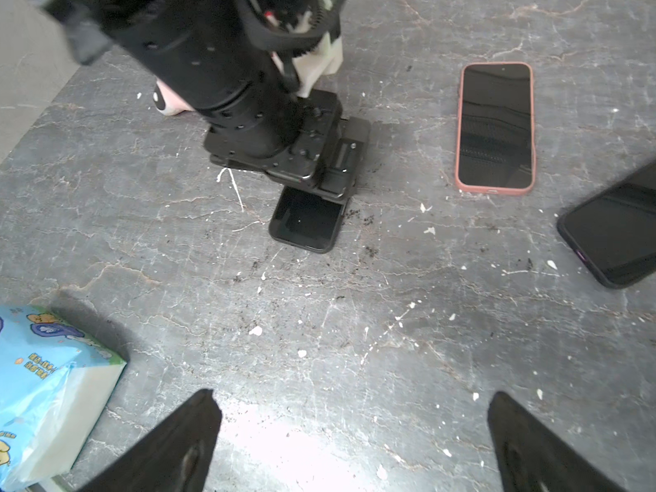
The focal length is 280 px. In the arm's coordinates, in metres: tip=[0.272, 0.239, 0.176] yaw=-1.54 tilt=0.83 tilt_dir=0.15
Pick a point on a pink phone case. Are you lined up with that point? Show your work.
Pink phone case: pixel (464, 187)
Where the gripper would land if lowered straight down: (381, 374)
Offset right in the image ~ 0.089 m
Offset up in the image ~ 0.166 m
Image right, in the arm's axes = (cos(yaw), sin(yaw)) = (cos(-1.54), sin(-1.54)) = (0.031, -1.000)
Image up, in the arm's axes = (-sin(yaw), cos(yaw)) = (1.000, 0.031)
Move = offset right * image right + offset up * image up = 0.089 * (0.031, -1.000) + 0.166 * (1.000, 0.031) = (0.169, -0.084) m
New position = tip + move = (0.272, 0.239) + (0.169, -0.084) = (0.441, 0.155) m
Distance to move = sqrt(0.169**2 + (-0.084)**2) = 0.189 m
Lined up (within 0.02 m)? 0.189 >= 0.02, so no
